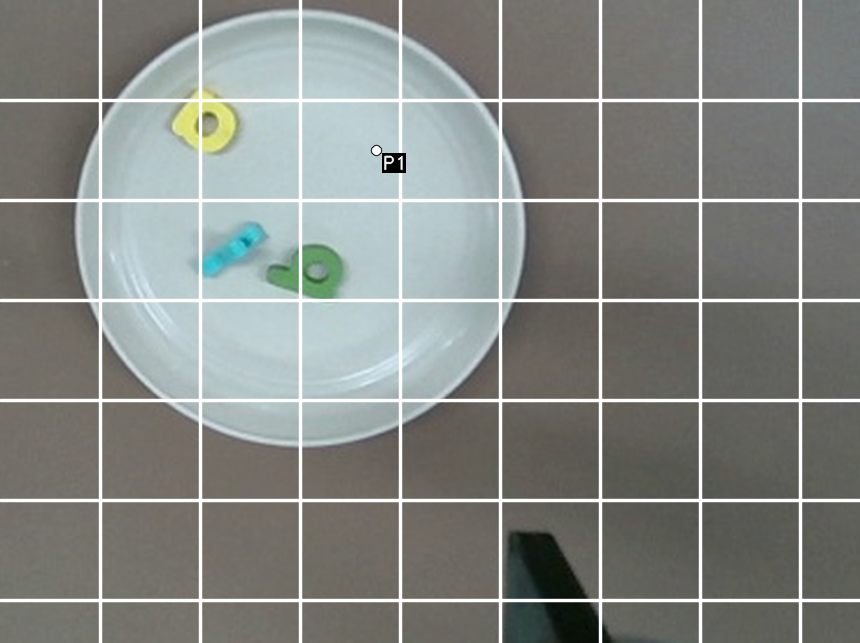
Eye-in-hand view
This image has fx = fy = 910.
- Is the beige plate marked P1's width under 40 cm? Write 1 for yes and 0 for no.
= 1
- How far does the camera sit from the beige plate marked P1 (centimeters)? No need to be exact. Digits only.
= 41
